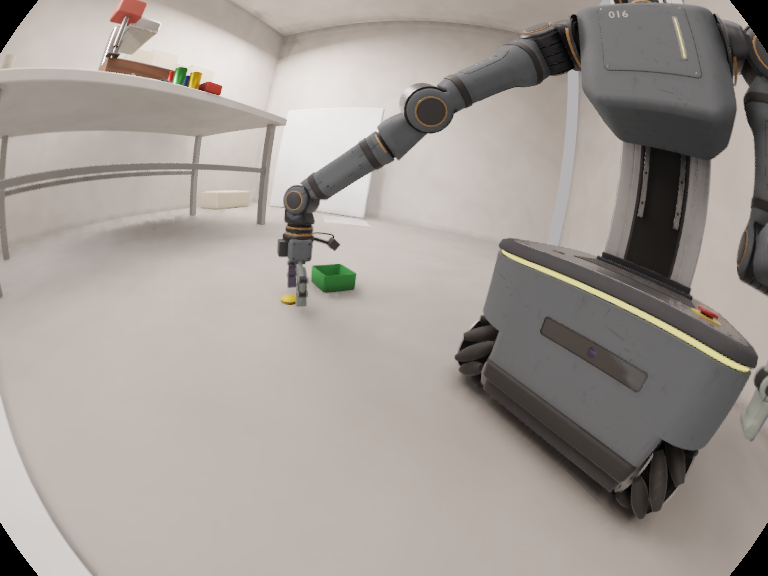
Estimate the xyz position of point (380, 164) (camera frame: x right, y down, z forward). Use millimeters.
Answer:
(-7, -237, 484)

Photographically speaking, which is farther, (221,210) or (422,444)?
(221,210)

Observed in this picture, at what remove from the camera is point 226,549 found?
12.7cm

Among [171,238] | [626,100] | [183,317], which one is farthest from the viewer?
[171,238]

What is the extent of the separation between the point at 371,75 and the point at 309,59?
0.963 metres

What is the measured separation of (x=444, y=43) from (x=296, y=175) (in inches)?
90.13

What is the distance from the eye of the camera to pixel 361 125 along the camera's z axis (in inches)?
95.50

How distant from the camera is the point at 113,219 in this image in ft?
4.753

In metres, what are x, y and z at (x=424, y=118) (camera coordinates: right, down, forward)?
(0.070, -0.293, 0.403)

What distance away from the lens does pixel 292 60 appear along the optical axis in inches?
101.07

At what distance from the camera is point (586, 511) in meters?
0.179

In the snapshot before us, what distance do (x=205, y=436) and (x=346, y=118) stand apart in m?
2.955

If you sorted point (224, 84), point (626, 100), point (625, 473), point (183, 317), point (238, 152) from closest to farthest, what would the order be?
point (625, 473) < point (626, 100) < point (183, 317) < point (224, 84) < point (238, 152)

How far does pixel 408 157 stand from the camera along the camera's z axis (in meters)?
2.636

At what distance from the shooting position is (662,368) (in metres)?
0.147

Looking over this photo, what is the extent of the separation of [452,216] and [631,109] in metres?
2.570

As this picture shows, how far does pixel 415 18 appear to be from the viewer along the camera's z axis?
6.593ft

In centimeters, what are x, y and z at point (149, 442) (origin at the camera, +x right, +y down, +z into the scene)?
(-27.6, 18.2, 19.6)

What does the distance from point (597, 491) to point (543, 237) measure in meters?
2.782

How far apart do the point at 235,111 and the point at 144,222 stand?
1111mm

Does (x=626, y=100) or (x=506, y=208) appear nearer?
(x=626, y=100)

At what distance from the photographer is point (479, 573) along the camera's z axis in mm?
136
